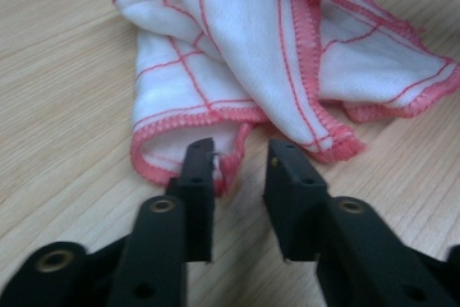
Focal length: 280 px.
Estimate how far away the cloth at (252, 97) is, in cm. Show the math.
Physical span ≈ 12.2 cm
Endpoints: (137, 97), (440, 97)
Span in pixels = 440 − 137 = 303 px
Depth = focal length × physical span / span in pixels = 280 × 12.2 / 303 = 11.3 cm
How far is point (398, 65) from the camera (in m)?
0.118
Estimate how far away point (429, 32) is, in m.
0.153
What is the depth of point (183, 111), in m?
0.107
